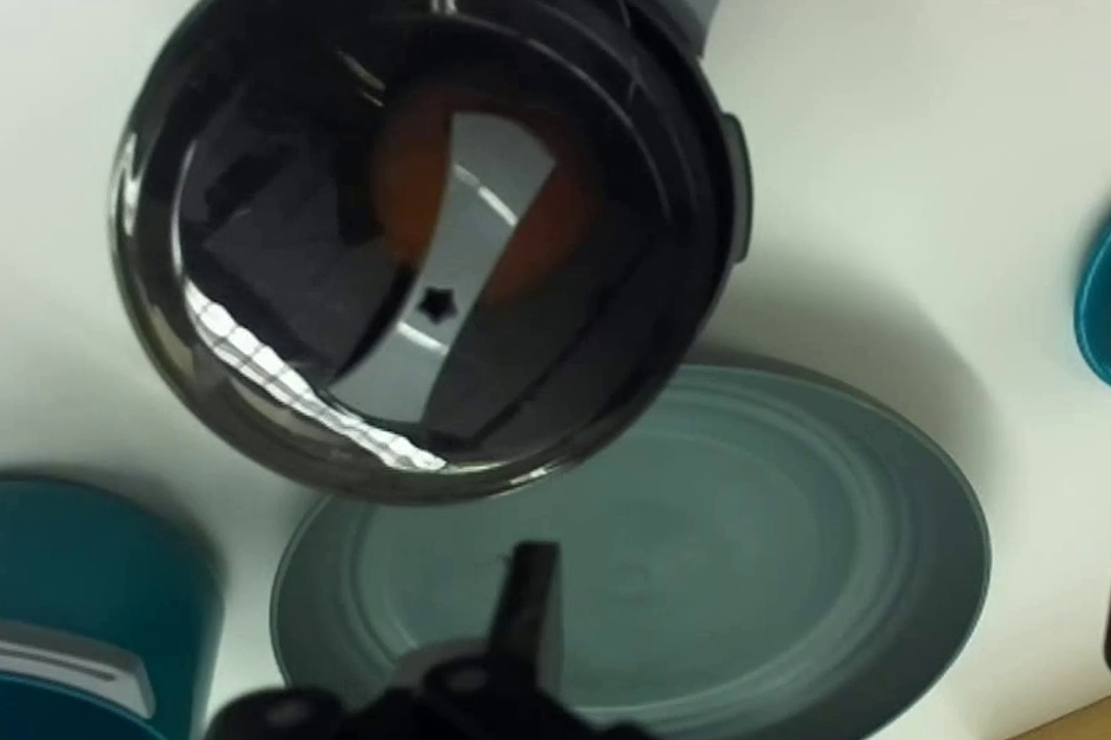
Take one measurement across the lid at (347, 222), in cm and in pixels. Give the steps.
Physical size ≈ 11.9 cm
Endpoints: (110, 222), (747, 222)
Apparent size = 747 - 110 = 637 px
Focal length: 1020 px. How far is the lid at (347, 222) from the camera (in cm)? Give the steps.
Depth = focal length × physical size / apparent size = 1020 × 11.9 / 637 = 19.1 cm
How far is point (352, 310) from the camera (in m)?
0.204
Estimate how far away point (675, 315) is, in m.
0.212
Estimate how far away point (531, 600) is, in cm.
13.5
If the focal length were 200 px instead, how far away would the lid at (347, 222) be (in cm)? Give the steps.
Depth = focal length × physical size / apparent size = 200 × 11.9 / 637 = 3.7 cm
